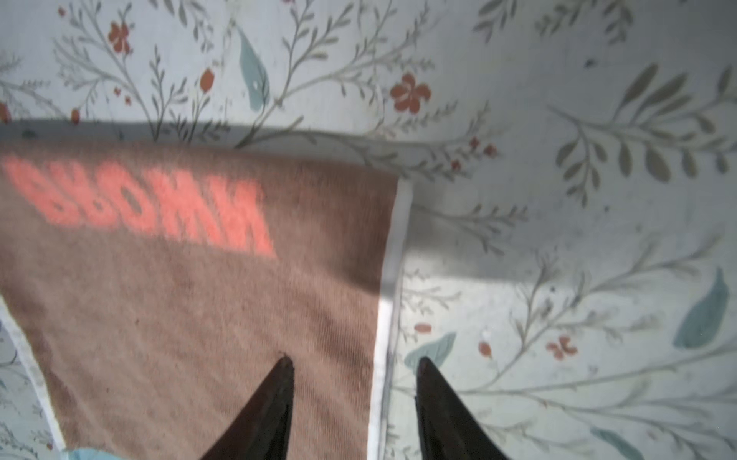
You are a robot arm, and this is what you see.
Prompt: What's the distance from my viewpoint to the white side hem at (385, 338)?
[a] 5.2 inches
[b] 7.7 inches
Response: a

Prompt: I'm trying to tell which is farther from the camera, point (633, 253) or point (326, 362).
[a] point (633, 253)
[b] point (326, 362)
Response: b

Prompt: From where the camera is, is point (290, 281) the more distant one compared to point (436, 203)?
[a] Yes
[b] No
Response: a

